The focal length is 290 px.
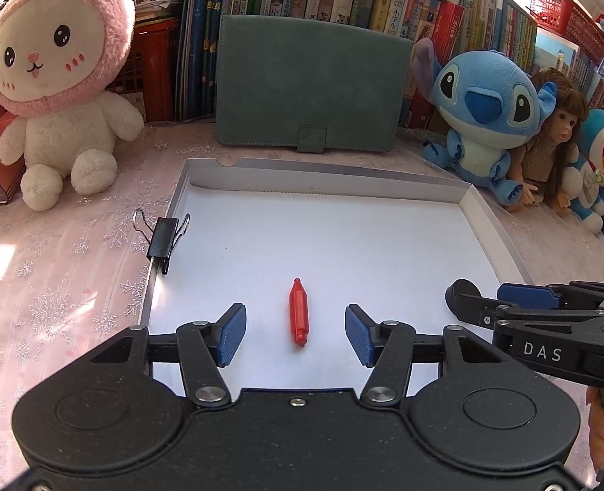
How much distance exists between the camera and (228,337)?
0.11 m

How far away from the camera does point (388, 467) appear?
0.04m

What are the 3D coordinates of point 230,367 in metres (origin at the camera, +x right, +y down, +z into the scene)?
(-0.042, 0.073, 0.158)

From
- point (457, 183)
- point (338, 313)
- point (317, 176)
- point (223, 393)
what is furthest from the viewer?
point (457, 183)

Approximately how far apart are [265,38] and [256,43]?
1.0 cm

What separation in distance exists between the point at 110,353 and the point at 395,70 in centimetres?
35.5

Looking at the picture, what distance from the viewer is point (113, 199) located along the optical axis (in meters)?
0.23

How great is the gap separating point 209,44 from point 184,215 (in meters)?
0.22

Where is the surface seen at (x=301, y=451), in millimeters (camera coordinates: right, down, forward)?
(0, 38, 44)

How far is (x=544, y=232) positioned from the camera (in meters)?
0.32

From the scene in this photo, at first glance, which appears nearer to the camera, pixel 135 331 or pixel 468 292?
pixel 135 331

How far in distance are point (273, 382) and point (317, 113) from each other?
10.62 inches

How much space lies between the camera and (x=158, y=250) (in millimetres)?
163

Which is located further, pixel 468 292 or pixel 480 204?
pixel 480 204

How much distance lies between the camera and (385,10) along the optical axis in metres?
0.29

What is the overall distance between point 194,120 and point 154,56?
0.337 ft

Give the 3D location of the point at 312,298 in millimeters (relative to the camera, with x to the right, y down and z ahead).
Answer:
(7, 37, 199)

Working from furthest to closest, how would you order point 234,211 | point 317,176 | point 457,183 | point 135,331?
1. point 457,183
2. point 317,176
3. point 234,211
4. point 135,331

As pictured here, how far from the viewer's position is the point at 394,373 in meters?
0.07

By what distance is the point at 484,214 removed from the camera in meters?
0.27

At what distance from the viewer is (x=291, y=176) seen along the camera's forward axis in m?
0.26

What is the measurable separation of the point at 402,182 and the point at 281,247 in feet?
0.47

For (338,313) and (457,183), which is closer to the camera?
(338,313)
